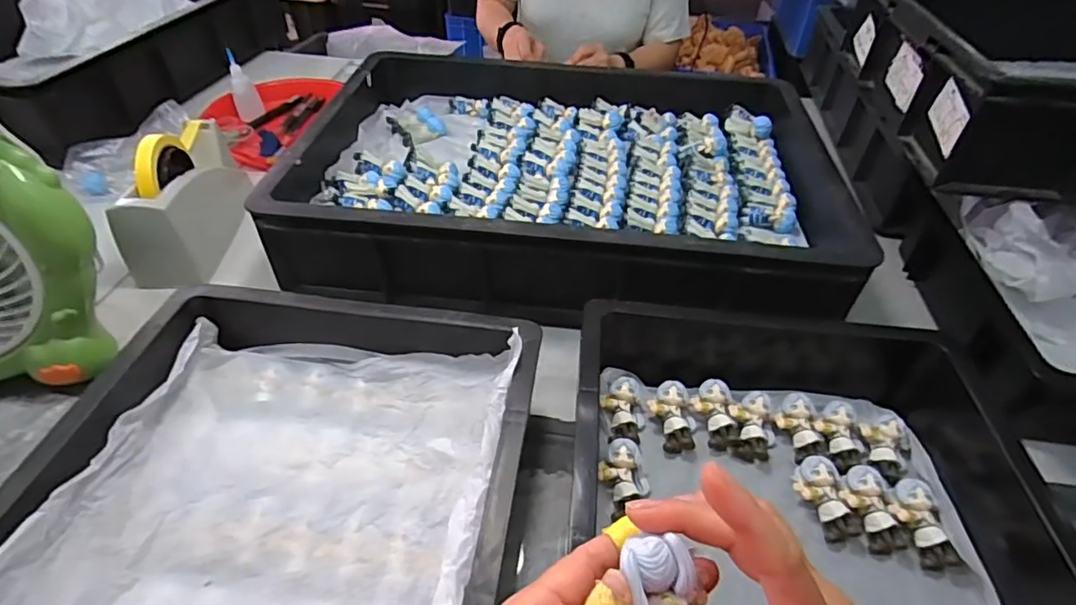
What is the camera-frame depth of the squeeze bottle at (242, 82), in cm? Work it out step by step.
Edges: (228, 48), (253, 120)
Physical size parallel to the image plane ≈ 12.0 cm
Size in the image = sqrt((253 - 228)^2 + (120 - 48)^2) = 76 px
Focal length ≈ 560 px
Distance = focal length * physical size / size in the image = 560 * 12.0 / 76 = 88.4 cm
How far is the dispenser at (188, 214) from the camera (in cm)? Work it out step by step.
Edges: (191, 119), (191, 285)
Physical size parallel to the image plane ≈ 19.4 cm
Size in the image = 285 - 119 = 166 px
Distance = focal length * physical size / size in the image = 560 * 19.4 / 166 = 65.4 cm
